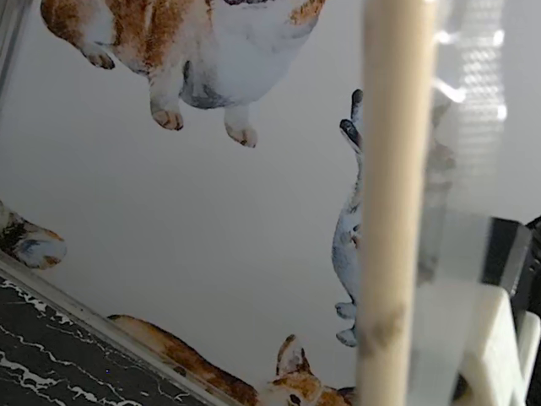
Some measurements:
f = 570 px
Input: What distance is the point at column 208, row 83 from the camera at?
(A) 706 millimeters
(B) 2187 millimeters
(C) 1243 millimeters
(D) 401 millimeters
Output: (A) 706 millimeters
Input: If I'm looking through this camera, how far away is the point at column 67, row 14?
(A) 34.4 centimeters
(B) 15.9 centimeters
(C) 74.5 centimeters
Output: (C) 74.5 centimeters
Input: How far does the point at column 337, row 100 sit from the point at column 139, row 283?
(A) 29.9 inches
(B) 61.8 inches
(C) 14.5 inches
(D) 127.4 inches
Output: (C) 14.5 inches
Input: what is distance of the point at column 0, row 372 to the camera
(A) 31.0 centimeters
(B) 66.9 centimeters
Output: (B) 66.9 centimeters
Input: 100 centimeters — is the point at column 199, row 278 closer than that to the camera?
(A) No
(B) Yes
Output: (B) Yes
